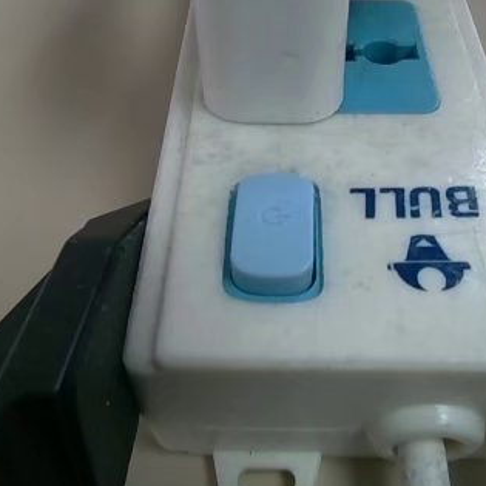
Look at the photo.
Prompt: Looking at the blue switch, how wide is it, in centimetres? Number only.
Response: 1.2

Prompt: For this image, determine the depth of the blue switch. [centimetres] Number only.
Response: 8.3

